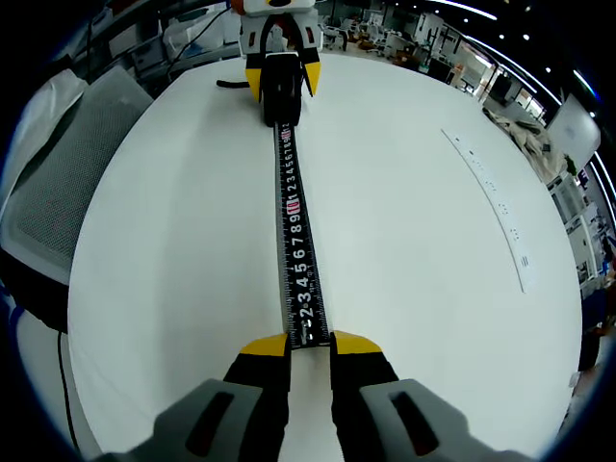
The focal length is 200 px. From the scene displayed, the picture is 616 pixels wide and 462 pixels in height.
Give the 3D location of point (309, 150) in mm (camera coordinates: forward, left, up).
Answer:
(203, 2, 93)

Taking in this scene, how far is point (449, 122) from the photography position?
0.977 ft

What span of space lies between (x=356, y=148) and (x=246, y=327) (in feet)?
0.680

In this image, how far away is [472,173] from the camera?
0.745ft

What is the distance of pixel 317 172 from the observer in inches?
7.43

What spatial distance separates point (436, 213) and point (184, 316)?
0.246 metres

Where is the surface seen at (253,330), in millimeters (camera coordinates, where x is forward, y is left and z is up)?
(125, 40, -63)

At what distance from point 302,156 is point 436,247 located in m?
0.159

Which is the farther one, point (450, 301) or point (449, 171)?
point (449, 171)

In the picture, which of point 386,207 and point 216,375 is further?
point 386,207

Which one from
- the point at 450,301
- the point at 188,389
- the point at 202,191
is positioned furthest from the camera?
the point at 202,191

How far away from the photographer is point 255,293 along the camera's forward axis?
136 mm

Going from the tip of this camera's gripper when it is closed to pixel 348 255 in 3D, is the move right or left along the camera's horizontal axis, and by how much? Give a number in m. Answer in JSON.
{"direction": "right", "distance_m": 0.024}

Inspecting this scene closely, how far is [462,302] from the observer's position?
142mm

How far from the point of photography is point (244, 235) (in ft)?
0.507

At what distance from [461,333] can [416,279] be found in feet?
0.236

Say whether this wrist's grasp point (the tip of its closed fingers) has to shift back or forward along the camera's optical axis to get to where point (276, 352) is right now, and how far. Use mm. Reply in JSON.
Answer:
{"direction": "back", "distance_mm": 44}

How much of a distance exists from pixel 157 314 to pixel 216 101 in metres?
0.317

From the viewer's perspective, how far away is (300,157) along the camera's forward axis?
0.197 m

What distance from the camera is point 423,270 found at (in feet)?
0.503

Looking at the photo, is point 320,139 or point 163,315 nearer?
point 163,315

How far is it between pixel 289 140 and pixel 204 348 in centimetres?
20.7

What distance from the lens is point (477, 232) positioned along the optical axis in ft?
0.587

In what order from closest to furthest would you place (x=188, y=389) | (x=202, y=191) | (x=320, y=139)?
(x=188, y=389) < (x=202, y=191) < (x=320, y=139)

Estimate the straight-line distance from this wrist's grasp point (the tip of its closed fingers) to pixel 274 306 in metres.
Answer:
0.034

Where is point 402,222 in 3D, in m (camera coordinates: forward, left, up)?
(0.172, -0.083, 0.014)

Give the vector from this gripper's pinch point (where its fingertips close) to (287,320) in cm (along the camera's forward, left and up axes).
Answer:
(0.3, 2.0, 0.6)
